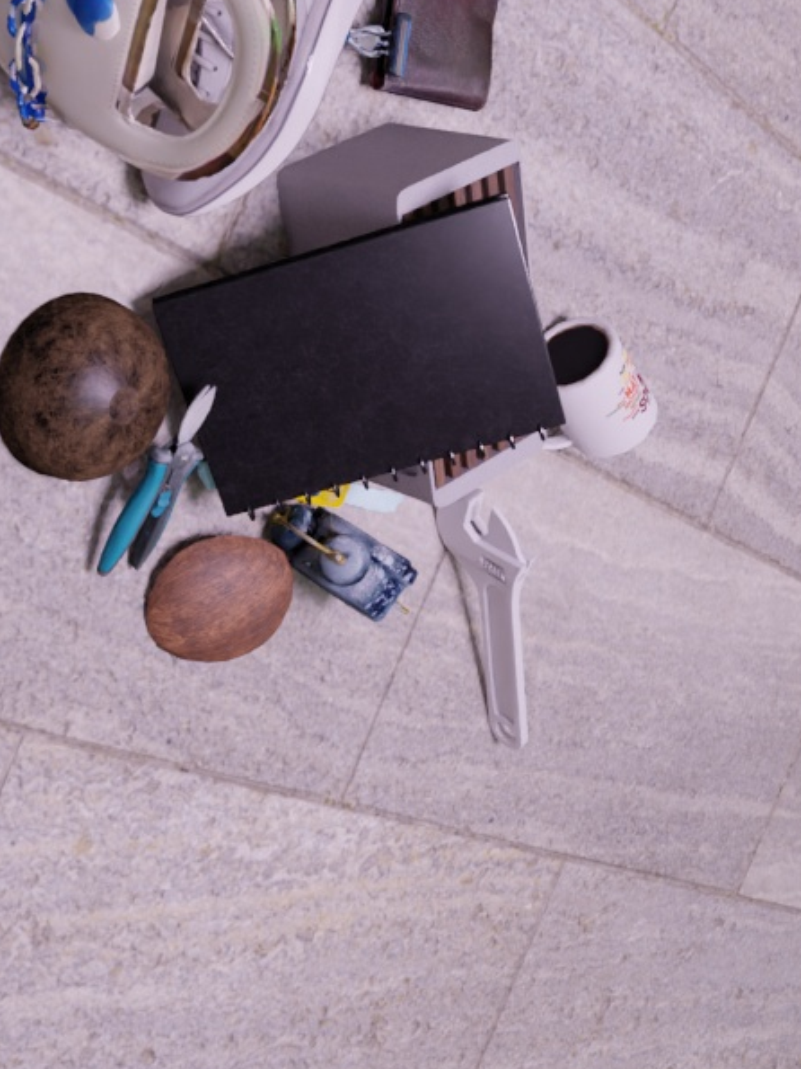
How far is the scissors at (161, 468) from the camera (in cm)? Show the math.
Edges: (212, 385), (108, 575)
True size across the view ≈ 14.2 cm
Size in the image = √((212 - 108)² + (575 - 385)²) = 217 px
Focal length ≈ 1650 px
Depth = focal length · true size / size in the image = 1650 · 14.2 / 217 = 108.0 cm
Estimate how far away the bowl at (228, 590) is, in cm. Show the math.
Edges: (145, 598), (292, 598)
True size across the view ≈ 10.3 cm
Size in the image = 292 - 145 = 147 px
Depth = focal length · true size / size in the image = 1650 · 10.3 / 147 = 115.6 cm
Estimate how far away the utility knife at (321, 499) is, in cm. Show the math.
Edges: (195, 478), (403, 502)
True size across the view ≈ 15.2 cm
Size in the image = √((403 - 195)² + (502 - 478)²) = 209 px
Depth = focal length · true size / size in the image = 1650 · 15.2 / 209 = 120.0 cm
